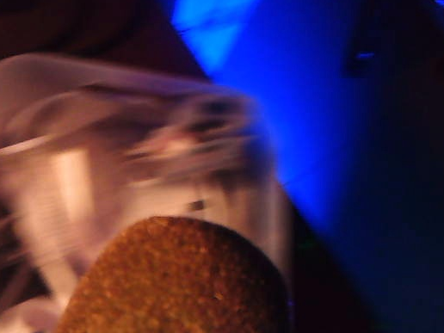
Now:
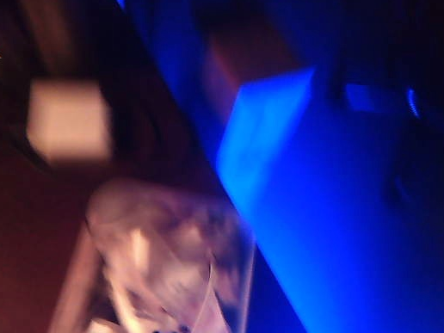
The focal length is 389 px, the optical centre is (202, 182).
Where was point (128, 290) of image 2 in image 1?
[63, 258]
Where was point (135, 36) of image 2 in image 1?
out of view
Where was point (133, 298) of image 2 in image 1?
[75, 272]
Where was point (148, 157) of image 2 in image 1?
[69, 11]
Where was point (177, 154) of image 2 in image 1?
[119, 6]
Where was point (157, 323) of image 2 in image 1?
hidden
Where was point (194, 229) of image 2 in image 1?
[174, 136]
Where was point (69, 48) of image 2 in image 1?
out of view
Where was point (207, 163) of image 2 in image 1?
[169, 20]
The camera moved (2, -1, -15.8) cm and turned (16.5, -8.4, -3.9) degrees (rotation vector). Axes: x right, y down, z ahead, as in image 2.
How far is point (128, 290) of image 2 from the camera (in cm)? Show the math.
Match in image 1: (63, 258)
Lens distortion: small
Without the rotation = (63, 258) rotated by (-16.5, 8.4, 3.9) degrees = (105, 370)
Disparity in y = 370 - 290 = 80 px
Pixels from centre = 370 - 182 = 188 px
Depth = (focal length · move down - pixels from centre · move ahead) / disparity = (389 · (-1) - 188 · (-15.8)) / 80 = (-389 - (-2970.4)) / 80 = 2581.4 / 80 = 32.3 cm
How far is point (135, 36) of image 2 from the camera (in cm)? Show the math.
Match in image 1: out of view, so can't triangulate
Depth by eye ≈ 54.6 cm
